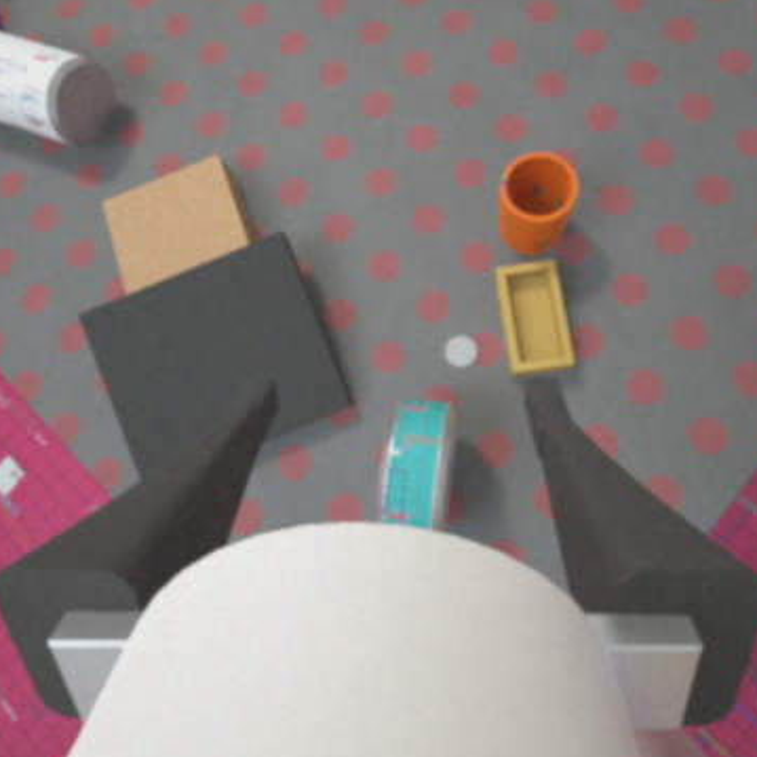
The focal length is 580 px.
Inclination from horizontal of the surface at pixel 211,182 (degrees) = 1
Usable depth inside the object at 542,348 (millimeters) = 14
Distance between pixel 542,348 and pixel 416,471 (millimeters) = 138
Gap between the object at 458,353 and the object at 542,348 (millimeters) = 20
